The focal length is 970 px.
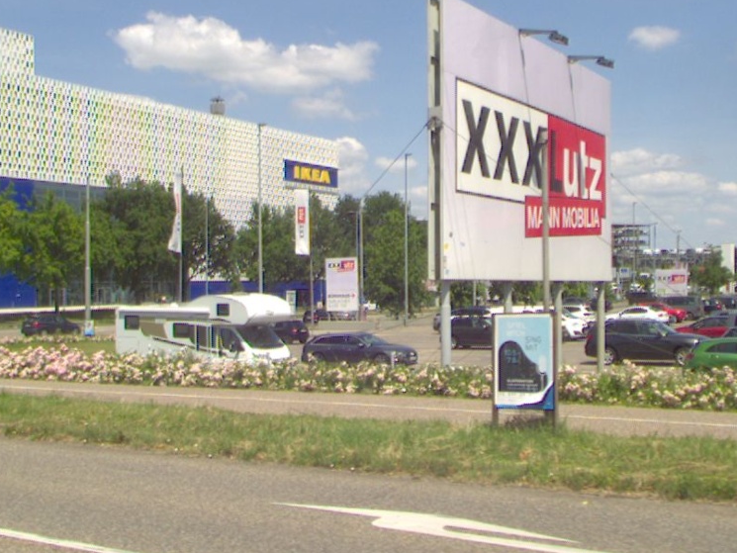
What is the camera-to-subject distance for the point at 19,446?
10.5m

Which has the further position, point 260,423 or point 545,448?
point 260,423

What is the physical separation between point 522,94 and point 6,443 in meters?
10.6

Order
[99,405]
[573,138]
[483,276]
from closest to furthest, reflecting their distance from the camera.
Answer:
[99,405], [483,276], [573,138]

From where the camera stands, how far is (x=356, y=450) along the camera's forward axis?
30.1 feet

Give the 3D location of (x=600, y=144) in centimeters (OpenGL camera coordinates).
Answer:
(495, 269, -2096)

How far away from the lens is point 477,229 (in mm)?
15793

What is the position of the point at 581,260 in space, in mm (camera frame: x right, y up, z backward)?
(4322, 318, -19930)

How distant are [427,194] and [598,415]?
4.52 meters

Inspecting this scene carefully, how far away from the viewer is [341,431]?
9.96m

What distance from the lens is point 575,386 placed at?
44.8ft

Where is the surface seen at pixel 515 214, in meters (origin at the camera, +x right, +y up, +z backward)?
(2.56, 1.04, -17.08)

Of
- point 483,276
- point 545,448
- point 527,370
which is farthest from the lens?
point 483,276

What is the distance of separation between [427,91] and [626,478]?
27.2 feet

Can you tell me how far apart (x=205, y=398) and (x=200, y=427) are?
136 inches

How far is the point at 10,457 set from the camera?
9705mm

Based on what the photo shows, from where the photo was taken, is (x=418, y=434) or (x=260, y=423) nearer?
(x=418, y=434)

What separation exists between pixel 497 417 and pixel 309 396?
3982 millimetres

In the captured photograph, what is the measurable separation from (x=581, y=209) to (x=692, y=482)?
12.8 metres

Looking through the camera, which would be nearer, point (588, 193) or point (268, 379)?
point (268, 379)

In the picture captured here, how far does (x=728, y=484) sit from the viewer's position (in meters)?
7.54

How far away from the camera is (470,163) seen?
1560 centimetres

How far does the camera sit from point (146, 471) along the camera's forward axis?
29.3 feet
